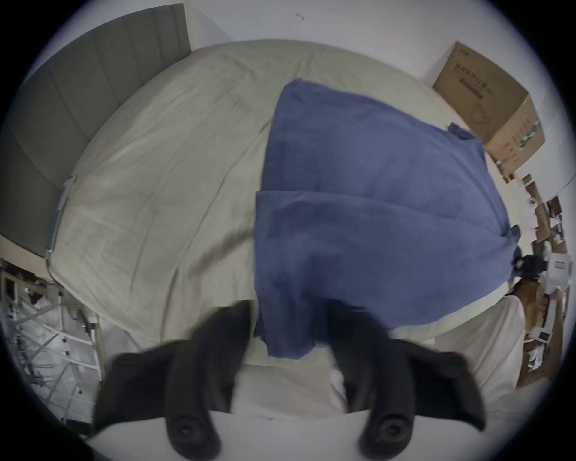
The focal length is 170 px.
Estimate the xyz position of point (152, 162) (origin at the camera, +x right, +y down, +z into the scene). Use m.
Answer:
(-0.177, -0.090, 0.165)

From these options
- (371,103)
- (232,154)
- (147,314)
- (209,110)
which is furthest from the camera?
(371,103)

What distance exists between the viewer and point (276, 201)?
0.549 ft

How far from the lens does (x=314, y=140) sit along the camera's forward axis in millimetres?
198

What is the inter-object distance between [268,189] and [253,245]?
59mm

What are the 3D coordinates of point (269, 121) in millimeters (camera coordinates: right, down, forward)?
(-25, -147, 197)

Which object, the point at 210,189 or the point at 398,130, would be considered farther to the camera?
the point at 398,130

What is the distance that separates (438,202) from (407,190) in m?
0.070

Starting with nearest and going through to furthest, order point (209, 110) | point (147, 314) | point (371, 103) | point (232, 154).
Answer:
point (147, 314) → point (232, 154) → point (209, 110) → point (371, 103)

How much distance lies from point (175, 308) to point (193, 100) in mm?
326

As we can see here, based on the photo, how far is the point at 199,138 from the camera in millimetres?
180

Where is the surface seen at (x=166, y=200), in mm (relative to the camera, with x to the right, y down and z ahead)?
(-127, -33, 148)

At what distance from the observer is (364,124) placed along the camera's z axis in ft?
0.687

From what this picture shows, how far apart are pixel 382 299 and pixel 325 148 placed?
191 millimetres

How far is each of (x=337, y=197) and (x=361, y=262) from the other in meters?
0.074

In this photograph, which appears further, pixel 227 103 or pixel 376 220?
pixel 227 103

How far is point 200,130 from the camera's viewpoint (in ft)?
0.610

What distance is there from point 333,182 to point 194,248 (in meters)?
0.159

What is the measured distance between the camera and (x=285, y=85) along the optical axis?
0.241m

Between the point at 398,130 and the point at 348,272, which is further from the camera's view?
the point at 398,130

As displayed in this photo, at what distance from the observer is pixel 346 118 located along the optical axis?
0.211 meters

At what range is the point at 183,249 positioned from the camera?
0.133 m

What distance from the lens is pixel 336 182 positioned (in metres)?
0.185
